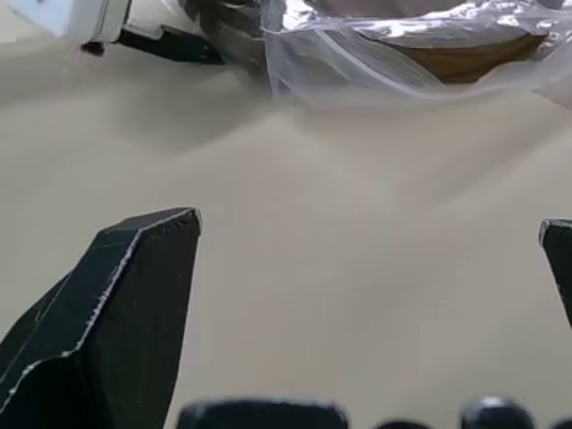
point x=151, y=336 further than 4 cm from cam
Yes
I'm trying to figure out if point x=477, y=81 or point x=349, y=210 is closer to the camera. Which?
Point x=349, y=210
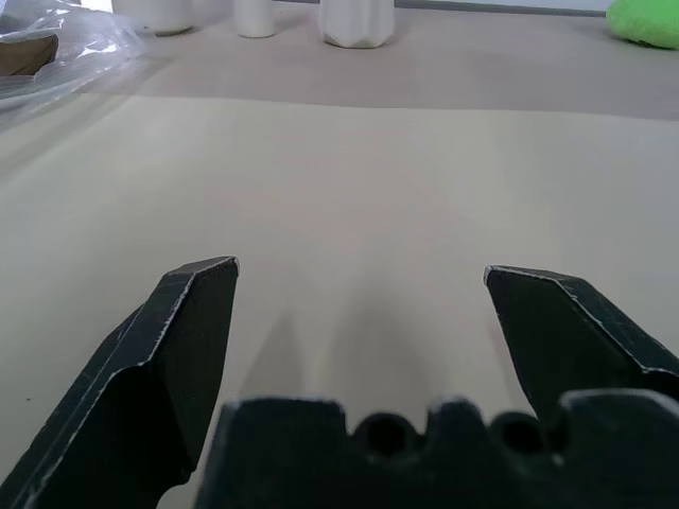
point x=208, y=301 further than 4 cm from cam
Yes
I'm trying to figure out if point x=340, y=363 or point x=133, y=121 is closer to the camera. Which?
Point x=340, y=363
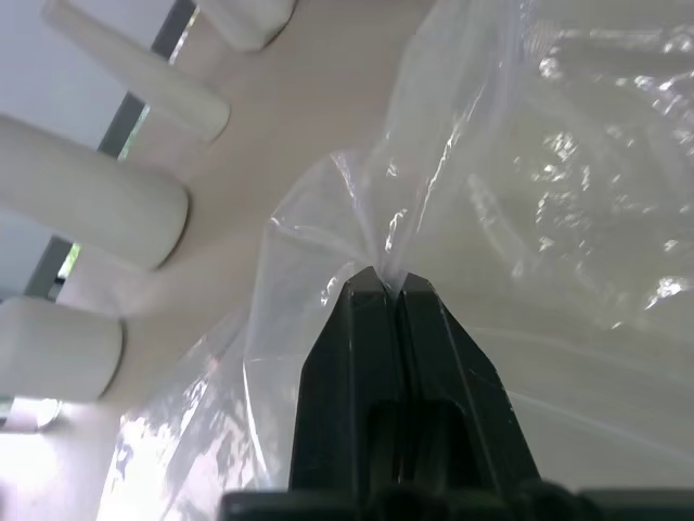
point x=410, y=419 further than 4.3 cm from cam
Yes
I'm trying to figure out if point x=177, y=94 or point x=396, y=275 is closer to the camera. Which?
Point x=396, y=275
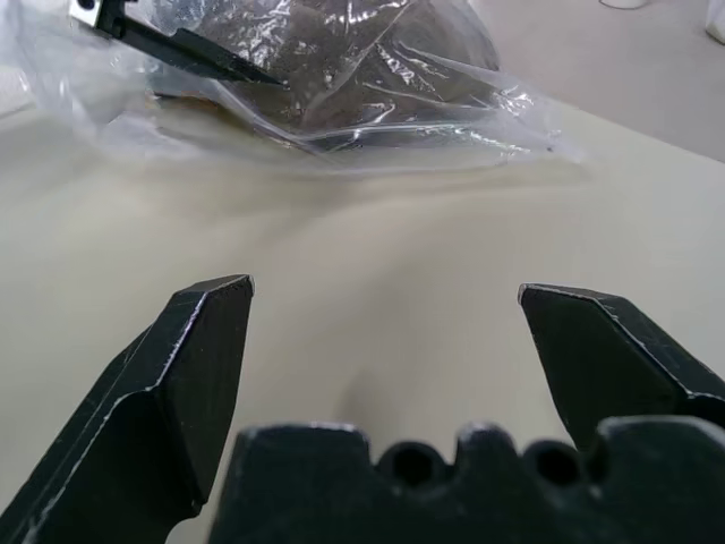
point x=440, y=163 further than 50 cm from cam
No
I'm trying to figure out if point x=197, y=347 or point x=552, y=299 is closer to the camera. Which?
Point x=197, y=347
